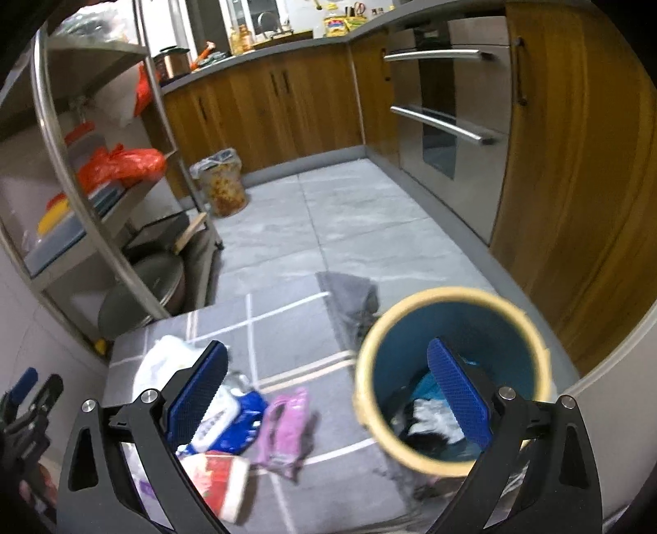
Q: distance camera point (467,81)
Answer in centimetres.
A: It's about 41.8 centimetres away.
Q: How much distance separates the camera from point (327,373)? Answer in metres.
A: Somewhere near 0.321 metres.
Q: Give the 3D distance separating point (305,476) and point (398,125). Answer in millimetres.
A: approx 1109 millimetres
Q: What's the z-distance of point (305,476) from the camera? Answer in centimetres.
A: Its depth is about 22.3 centimetres.
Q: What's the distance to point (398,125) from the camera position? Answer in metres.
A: 0.882 metres from the camera.
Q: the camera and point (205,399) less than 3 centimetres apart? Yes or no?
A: No.
